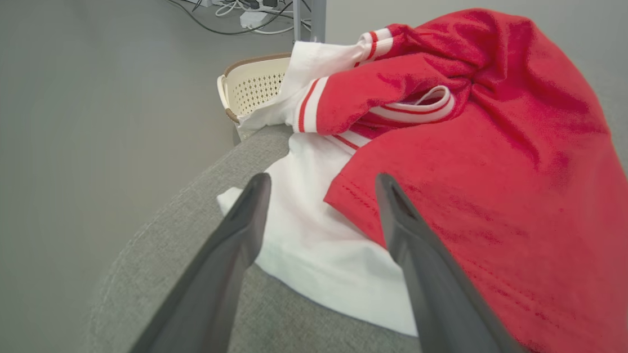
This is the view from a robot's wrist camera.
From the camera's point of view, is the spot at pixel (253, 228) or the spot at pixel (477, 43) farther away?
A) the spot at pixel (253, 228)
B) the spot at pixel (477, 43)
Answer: B) the spot at pixel (477, 43)
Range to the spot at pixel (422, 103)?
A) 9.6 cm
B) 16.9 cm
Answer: B) 16.9 cm
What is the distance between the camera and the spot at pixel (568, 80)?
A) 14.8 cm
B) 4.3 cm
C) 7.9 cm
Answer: A) 14.8 cm
